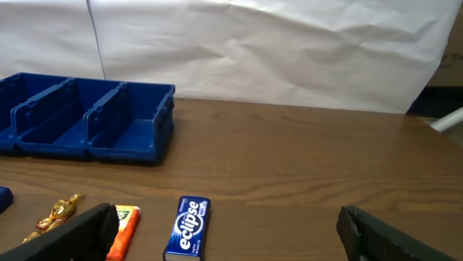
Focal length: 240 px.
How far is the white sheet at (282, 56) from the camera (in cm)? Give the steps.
Physical size ≈ 80.6 cm
Edges: (101, 56), (440, 56)
Size in the image = 440 - 101 = 339 px
Distance from the camera = focal length * physical size / size in the image = 240 * 80.6 / 339 = 57.1 cm
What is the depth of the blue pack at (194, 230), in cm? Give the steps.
Physical size ≈ 3.5 cm
Edges: (173, 227), (206, 232)
Size in the image = sqrt((206 - 173)^2 + (232 - 227)^2) = 33 px
Distance from the camera = focal length * physical size / size in the image = 240 * 3.5 / 33 = 25.5 cm
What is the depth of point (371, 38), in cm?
53.5
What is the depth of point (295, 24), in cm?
52.2
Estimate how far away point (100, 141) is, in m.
0.361
